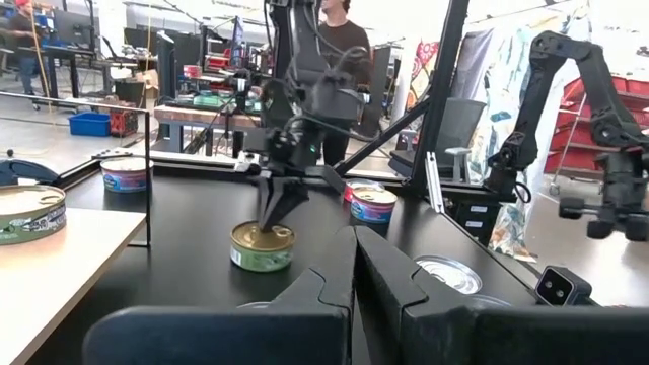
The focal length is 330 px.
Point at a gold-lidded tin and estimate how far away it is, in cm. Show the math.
Pixel: (262, 249)
Opposite edges: (232, 243), (291, 252)
Size in the image = √((291 - 232)² + (252 - 243)²) = 60 px
Real size ≈ 8.1 cm
Depth = focal length × real size / size in the image = 330 × 8.1 / 60 = 44.5 cm
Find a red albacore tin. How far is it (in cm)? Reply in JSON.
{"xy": [372, 184], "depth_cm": 75.6}
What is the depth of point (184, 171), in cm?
75.5
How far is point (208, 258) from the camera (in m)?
0.450
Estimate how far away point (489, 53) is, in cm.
338.5
